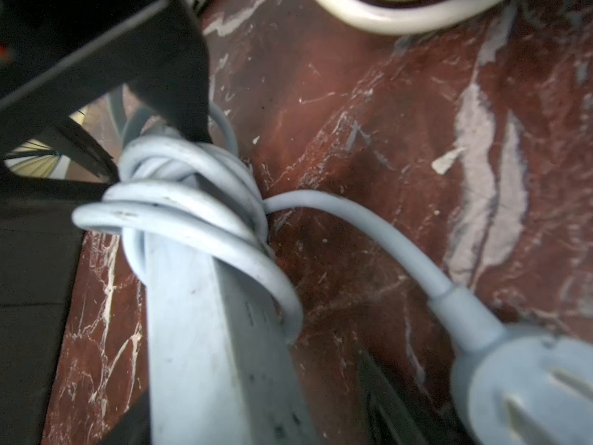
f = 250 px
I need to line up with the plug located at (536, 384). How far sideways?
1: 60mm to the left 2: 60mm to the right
2
